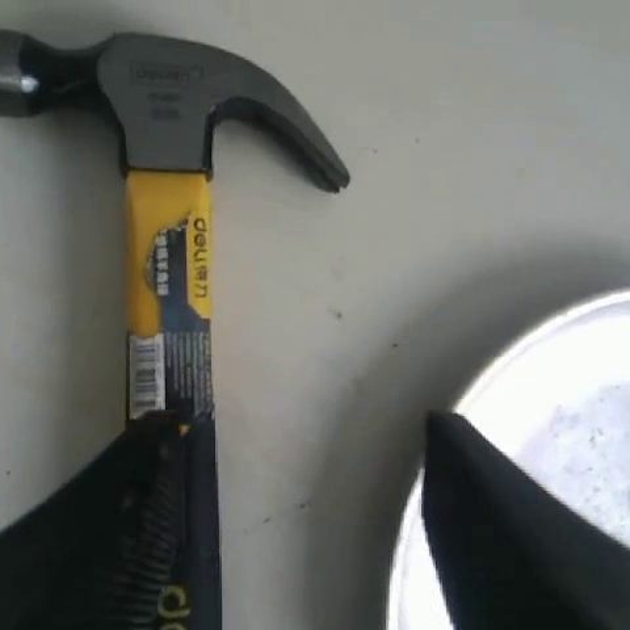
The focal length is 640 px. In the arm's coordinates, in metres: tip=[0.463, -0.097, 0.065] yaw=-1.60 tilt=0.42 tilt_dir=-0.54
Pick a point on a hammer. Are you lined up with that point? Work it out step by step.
Hammer: pixel (163, 91)
Going straight down, the gripper lands at: (251, 389)
Offset right in the picture ≈ -0.027 m
Offset up in the picture ≈ 0.086 m
Picture right, in the arm's axes = (cos(yaw), sin(yaw)) = (cos(-1.60), sin(-1.60)) = (-0.029, -1.000)
Picture up, in the arm's axes = (-sin(yaw), cos(yaw)) = (1.000, -0.029)
Move = offset right × picture right + offset up × picture up = -0.027 × (-0.029, -1.000) + 0.086 × (1.000, -0.029) = (0.087, 0.025) m
Goal = tip + move = (0.463, -0.097) + (0.087, 0.025) = (0.550, -0.072) m
Distance to move = √(0.087² + 0.025²) = 0.091 m
Lined up (within 0.02 m)? 0.091 ≥ 0.02, so no
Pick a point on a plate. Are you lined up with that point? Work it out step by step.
Plate: pixel (603, 400)
Going straight down, the gripper lands at: (251, 389)
Offset right in the picture ≈ 0.119 m
Offset up in the picture ≈ -0.008 m
Picture right, in the arm's axes = (cos(yaw), sin(yaw)) = (cos(-1.60), sin(-1.60)) = (-0.029, -1.000)
Picture up, in the arm's axes = (-sin(yaw), cos(yaw)) = (1.000, -0.029)
Move = offset right × picture right + offset up × picture up = 0.119 × (-0.029, -1.000) + (-0.008) × (1.000, -0.029) = (-0.011, -0.119) m
Goal = tip + move = (0.463, -0.097) + (-0.011, -0.119) = (0.452, -0.216) m
Distance to move = √((-0.011)² + (-0.119)²) = 0.120 m
Lined up (within 0.02 m)? 0.120 ≥ 0.02, so no
